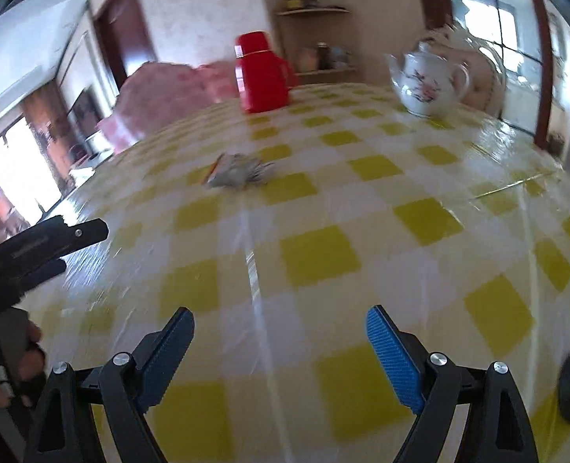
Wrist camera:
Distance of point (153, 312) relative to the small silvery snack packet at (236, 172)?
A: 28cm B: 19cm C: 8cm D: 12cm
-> B
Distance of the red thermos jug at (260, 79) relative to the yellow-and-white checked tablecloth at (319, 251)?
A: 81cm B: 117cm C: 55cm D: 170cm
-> C
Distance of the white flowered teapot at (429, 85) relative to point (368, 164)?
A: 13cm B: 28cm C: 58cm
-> B
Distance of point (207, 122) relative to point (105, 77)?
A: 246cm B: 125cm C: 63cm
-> A
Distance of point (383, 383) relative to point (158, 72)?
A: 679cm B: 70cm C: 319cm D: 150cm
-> D
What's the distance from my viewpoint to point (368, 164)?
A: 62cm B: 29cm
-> B
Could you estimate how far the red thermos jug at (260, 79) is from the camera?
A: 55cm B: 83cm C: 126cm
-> A
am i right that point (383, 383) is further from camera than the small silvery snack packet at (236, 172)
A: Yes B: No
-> B
